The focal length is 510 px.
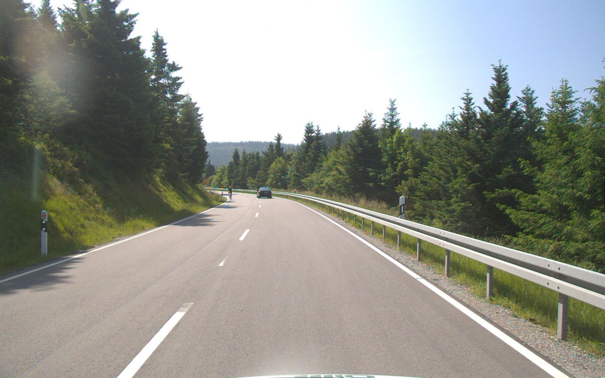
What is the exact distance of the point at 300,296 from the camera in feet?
23.7

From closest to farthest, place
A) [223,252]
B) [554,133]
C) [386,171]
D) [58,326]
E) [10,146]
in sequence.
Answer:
[58,326], [223,252], [10,146], [554,133], [386,171]

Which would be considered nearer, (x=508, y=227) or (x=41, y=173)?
(x=41, y=173)

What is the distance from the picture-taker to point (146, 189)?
34.4 meters

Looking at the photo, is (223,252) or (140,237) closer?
(223,252)

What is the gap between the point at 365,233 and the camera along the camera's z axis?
58.1 ft

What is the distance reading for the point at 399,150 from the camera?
48054 millimetres

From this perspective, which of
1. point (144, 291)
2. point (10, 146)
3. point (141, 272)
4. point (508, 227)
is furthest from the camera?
point (508, 227)

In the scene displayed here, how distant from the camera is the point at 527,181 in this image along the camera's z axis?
25635mm

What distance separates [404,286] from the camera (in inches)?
312

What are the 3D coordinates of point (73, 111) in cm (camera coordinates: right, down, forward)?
(-1410, -429, 3064)

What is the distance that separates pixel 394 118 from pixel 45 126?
34.9 m

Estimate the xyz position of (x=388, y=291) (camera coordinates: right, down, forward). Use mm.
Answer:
(1219, 1504, 7597)

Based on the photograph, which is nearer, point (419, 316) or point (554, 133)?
point (419, 316)

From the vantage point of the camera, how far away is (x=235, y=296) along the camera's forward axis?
728 centimetres

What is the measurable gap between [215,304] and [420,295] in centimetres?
289

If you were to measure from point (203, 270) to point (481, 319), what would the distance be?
209 inches

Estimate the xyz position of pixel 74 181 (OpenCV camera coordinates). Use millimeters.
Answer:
(-10539, -183, 23057)

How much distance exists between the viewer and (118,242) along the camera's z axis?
15.0 m

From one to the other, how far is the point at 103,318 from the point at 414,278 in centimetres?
502

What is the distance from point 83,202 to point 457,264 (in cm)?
1668

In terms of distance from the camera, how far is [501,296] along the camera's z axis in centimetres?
731

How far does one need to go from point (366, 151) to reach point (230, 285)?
43726mm
